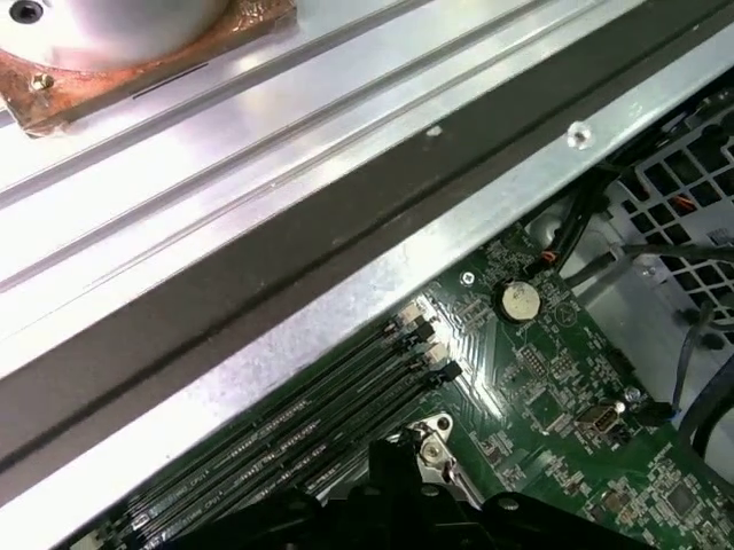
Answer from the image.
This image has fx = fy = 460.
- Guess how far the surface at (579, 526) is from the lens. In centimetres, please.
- 9.1 centimetres.
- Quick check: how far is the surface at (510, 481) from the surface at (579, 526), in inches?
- 4.9 inches.
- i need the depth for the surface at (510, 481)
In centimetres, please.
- 20.7 centimetres.
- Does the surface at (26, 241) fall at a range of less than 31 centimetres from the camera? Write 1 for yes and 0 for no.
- 1
